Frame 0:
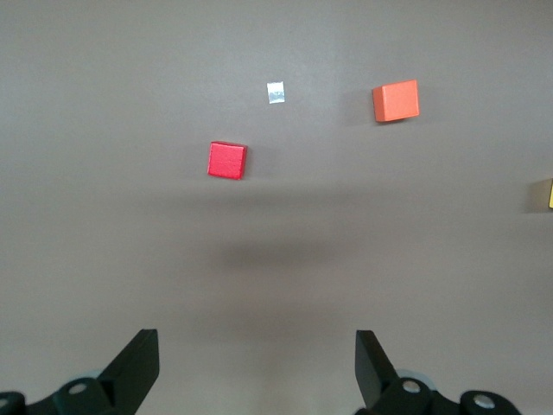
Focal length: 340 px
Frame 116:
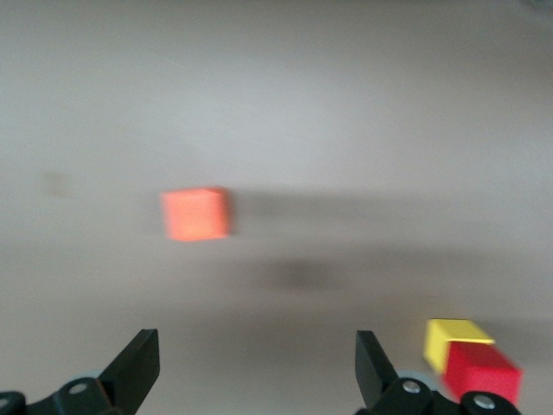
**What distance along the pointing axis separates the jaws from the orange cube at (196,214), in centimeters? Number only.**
18.6

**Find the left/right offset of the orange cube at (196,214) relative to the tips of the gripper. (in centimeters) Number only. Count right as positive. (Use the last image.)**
-7.5

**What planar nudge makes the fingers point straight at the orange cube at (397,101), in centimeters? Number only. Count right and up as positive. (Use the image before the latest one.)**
17.4, 18.8

